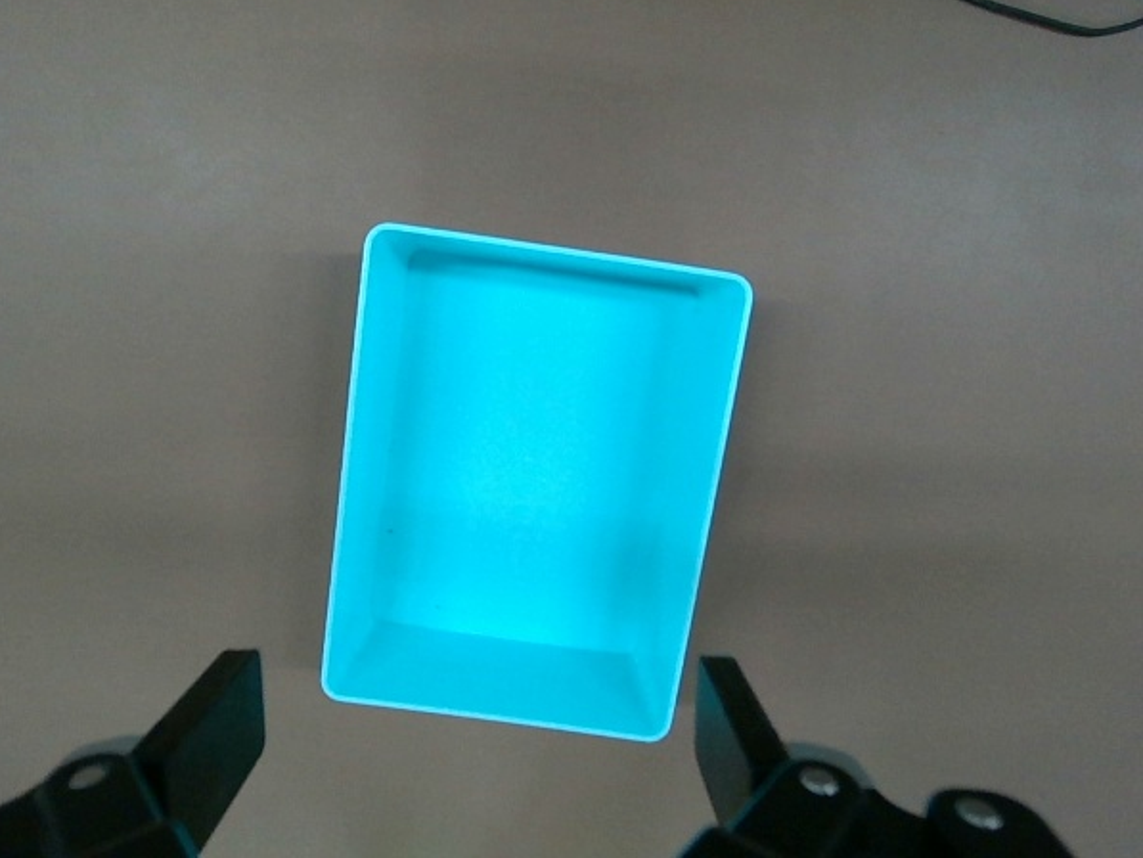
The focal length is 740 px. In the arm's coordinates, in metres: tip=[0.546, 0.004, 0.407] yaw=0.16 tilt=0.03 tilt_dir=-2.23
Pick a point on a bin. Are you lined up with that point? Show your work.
Bin: pixel (538, 477)
Spot straight below the gripper: (527, 408)
Offset right in the image ≈ 0.008 m
Offset up in the image ≈ -0.053 m
Image right, in the arm's axes = (cos(yaw), sin(yaw)) = (cos(0.16), sin(0.16)) = (0.987, 0.159)
Image up, in the arm's axes = (-sin(yaw), cos(yaw)) = (-0.159, 0.987)
Move = offset right · image right + offset up · image up = 0.008 · (0.987, 0.159) + (-0.053) · (-0.159, 0.987) = (0.016, -0.051) m
Target = tip + move = (0.546, 0.004) + (0.016, -0.051) = (0.562, -0.047) m
Length of the move = √(0.016² + (-0.051)²) = 0.053 m
Lined up (within 0.02 m)? 0.053 ≥ 0.02, so no
